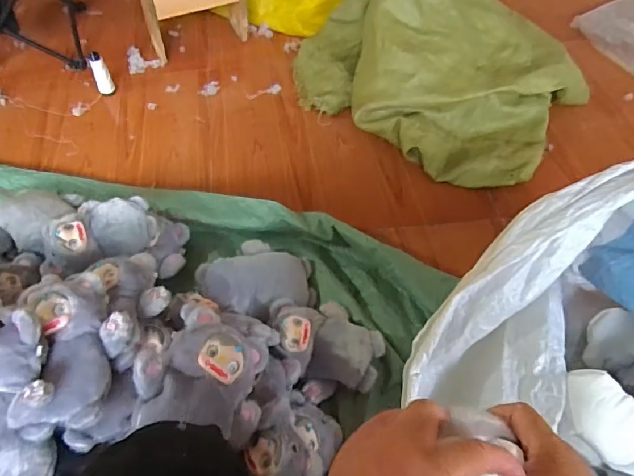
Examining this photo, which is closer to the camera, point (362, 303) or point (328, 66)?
point (362, 303)

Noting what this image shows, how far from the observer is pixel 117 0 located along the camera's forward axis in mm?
1414

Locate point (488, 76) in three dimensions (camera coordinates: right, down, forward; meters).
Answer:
(0.373, -0.355, 1.033)

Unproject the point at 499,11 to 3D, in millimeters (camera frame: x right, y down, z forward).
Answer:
(430, -539, 1121)

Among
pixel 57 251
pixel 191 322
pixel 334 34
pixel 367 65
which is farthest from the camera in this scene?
pixel 334 34

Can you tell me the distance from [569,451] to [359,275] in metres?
0.562

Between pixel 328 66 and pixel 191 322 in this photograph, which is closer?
pixel 191 322

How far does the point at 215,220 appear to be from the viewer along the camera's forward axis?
2.831 feet

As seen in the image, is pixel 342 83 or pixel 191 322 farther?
pixel 342 83

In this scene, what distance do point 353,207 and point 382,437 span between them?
0.730 meters

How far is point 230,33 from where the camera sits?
4.287ft

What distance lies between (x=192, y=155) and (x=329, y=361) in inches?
22.87

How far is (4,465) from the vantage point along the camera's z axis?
48.9cm

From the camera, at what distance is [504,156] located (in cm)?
100.0

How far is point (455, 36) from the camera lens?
41.66 inches

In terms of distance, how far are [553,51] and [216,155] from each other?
2.705ft

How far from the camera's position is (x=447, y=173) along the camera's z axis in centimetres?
100.3

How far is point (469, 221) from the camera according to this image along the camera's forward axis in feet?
3.065

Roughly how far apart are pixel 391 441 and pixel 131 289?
48.6 cm

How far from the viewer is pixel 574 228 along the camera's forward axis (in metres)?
0.598

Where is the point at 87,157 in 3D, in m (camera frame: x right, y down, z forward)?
(-0.539, -0.191, 1.027)

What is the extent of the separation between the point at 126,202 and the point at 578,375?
762mm

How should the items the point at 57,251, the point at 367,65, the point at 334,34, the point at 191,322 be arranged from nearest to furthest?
1. the point at 191,322
2. the point at 57,251
3. the point at 367,65
4. the point at 334,34
